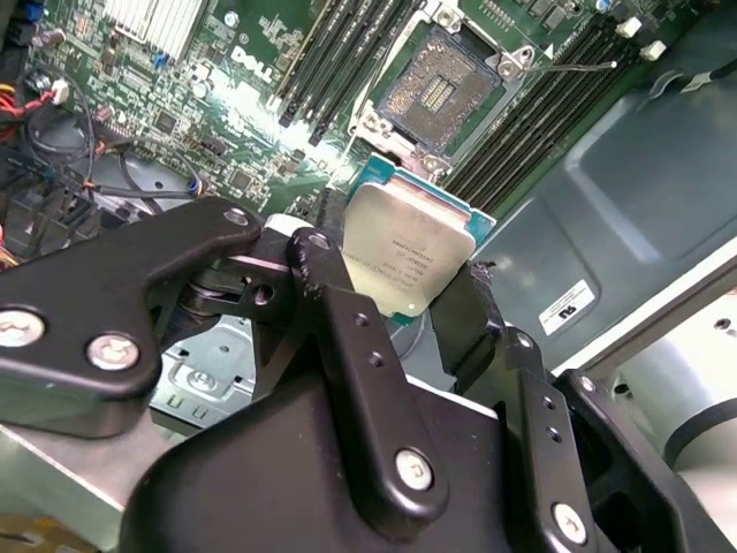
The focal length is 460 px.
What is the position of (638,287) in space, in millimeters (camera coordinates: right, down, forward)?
(117, 6, 194)

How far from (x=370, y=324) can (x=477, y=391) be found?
4.5 centimetres

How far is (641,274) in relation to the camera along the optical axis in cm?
19.7

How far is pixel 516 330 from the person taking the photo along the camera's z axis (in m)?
0.126

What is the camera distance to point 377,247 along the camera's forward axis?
14.9 cm

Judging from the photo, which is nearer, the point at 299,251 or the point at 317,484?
the point at 317,484

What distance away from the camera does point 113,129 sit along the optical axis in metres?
0.293

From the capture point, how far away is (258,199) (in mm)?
321

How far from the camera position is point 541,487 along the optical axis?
0.236 feet

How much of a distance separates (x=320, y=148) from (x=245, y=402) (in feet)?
0.600

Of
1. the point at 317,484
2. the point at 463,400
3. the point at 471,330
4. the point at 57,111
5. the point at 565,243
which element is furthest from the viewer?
the point at 57,111

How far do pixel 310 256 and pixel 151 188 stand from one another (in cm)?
26.8

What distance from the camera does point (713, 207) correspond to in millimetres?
187

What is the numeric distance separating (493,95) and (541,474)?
0.248m

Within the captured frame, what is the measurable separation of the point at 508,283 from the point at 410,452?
22.8 cm

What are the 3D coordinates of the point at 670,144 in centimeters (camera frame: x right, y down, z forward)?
(15.2, -6.5, 22.6)

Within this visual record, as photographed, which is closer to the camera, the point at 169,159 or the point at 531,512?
the point at 531,512

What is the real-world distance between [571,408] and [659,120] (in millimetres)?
206

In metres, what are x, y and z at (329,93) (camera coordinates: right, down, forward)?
(-0.022, -0.109, 0.276)

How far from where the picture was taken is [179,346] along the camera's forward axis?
292 millimetres

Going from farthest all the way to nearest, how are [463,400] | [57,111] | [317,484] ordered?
1. [57,111]
2. [463,400]
3. [317,484]

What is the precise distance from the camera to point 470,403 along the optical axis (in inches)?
3.72

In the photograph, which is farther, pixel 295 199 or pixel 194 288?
pixel 295 199
